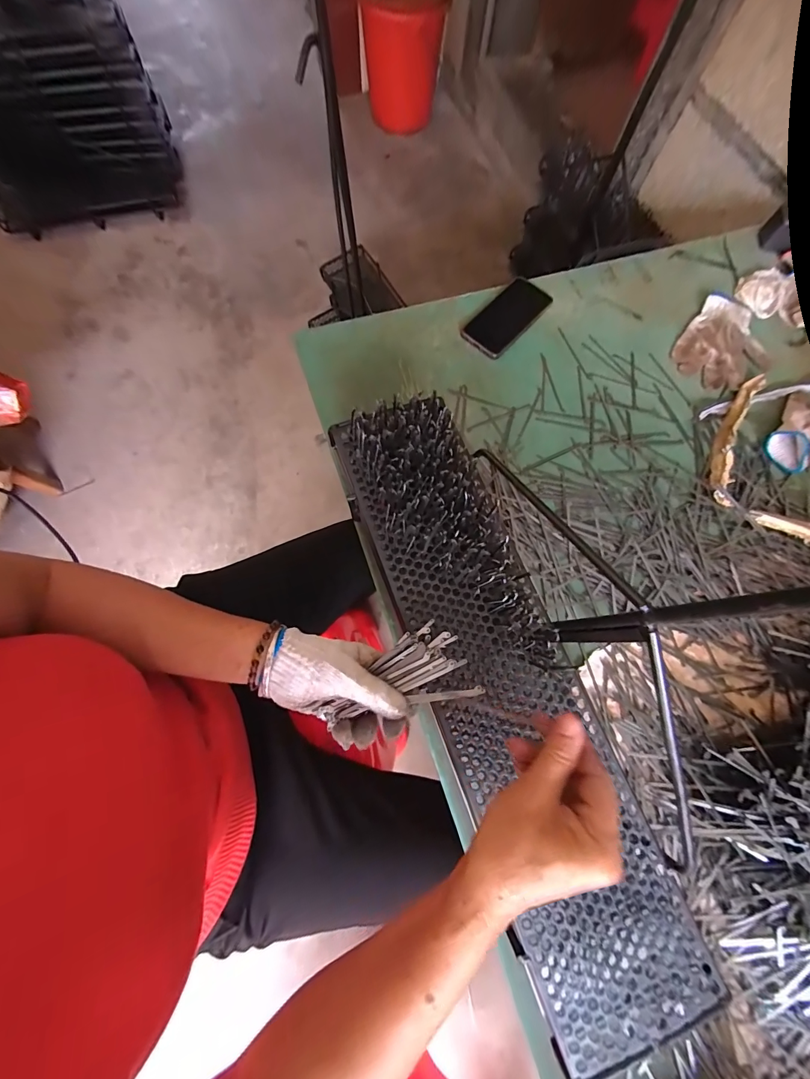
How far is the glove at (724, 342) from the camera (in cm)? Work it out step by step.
Opposite edges: (737, 300), (683, 375)
Physical span ~ 14.9 cm
Span in the image = sqrt((737 - 683)**2 + (375 - 300)**2) = 92 px
Focal length ~ 370 px
Distance = focal length * physical span / span in the image = 370 * 14.9 / 92 = 59.9 cm
